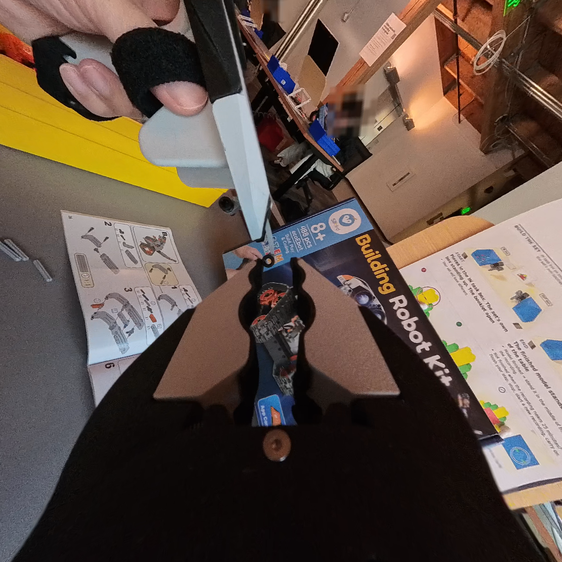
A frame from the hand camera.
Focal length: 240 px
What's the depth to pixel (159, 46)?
9.8 cm
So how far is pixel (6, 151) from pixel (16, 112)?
5.1 cm
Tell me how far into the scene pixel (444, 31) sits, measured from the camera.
472.5 cm
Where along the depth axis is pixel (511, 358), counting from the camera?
29.3 cm
